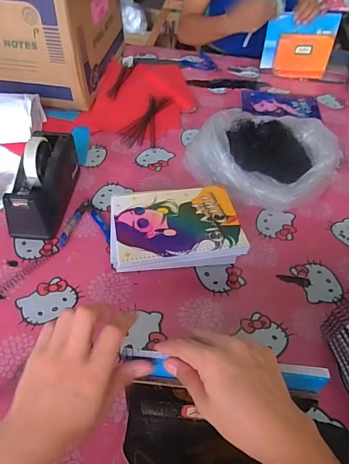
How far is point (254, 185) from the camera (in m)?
0.666
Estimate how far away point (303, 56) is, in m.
1.062
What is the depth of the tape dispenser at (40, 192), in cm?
65.0
